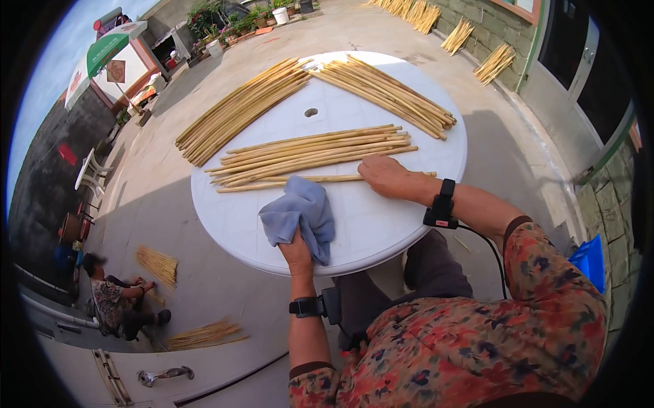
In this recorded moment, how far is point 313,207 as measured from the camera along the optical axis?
39.5 centimetres

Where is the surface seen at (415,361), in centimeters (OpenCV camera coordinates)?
(10.5, 18.8, 17.8)

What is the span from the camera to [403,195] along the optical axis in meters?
0.364

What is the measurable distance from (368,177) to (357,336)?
1.201ft

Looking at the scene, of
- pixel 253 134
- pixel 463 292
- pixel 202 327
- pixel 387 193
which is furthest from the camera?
pixel 202 327

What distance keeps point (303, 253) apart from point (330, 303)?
10.6cm

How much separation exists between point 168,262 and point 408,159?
1.822 meters

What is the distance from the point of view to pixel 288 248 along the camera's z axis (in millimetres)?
366

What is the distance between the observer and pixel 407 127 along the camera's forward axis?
497 mm

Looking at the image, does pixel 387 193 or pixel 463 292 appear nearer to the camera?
pixel 387 193

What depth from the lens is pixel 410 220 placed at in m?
0.409

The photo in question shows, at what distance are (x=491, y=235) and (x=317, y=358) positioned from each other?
1.153 feet

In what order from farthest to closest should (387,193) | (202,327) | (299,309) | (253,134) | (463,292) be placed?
(202,327), (253,134), (463,292), (387,193), (299,309)

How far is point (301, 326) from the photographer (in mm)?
311

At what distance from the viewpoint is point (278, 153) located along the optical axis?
1.715 feet

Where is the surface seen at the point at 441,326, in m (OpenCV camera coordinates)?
(0.151, 0.165, 0.211)

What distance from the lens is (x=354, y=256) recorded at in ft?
1.326

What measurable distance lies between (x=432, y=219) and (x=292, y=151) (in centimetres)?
36.0

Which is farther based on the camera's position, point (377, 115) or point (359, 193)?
point (377, 115)

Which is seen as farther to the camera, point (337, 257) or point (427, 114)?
point (427, 114)

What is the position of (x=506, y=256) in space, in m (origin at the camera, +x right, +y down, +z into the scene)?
(0.254, 0.077, 0.207)

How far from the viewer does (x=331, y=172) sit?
48.8cm

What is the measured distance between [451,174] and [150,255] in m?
2.208
